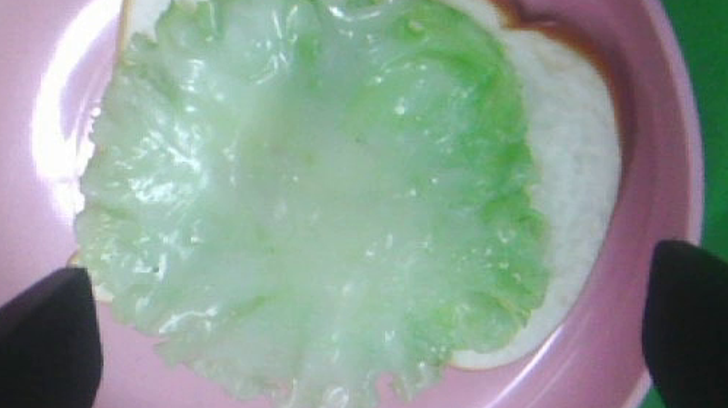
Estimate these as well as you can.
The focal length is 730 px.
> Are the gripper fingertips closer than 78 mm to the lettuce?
yes
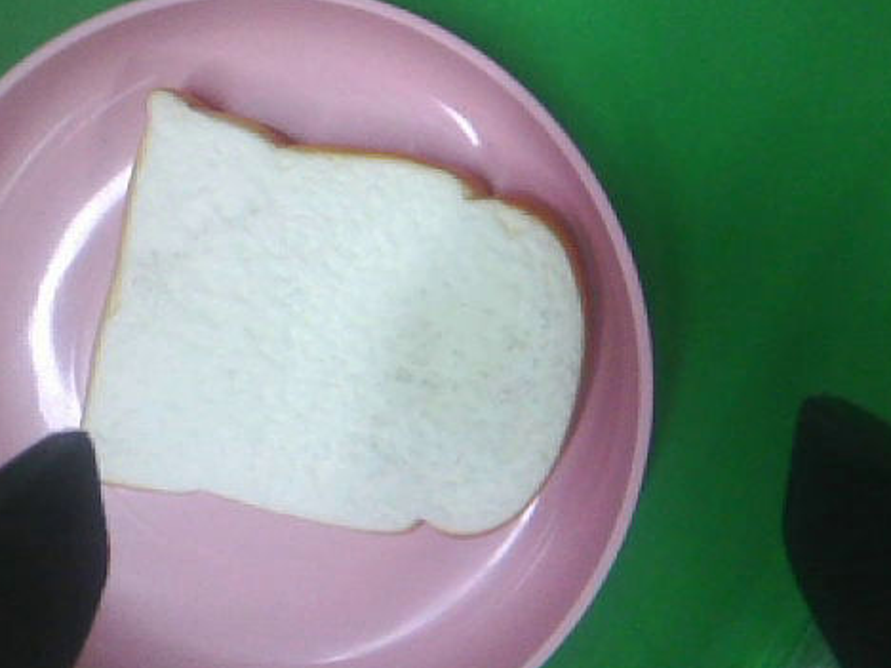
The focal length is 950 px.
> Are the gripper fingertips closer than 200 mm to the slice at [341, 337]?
yes
